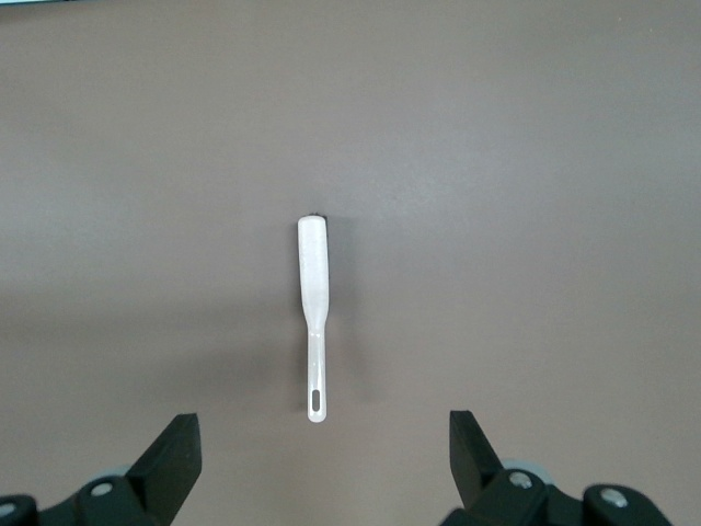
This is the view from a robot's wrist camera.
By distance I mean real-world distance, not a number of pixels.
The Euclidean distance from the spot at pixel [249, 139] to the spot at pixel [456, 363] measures 18.2 inches.
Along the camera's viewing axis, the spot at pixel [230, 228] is 25.3 inches out.
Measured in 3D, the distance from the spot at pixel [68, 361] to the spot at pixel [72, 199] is 9.8 inches.
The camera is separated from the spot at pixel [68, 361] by 25.6 inches.
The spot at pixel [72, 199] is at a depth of 24.9 inches.
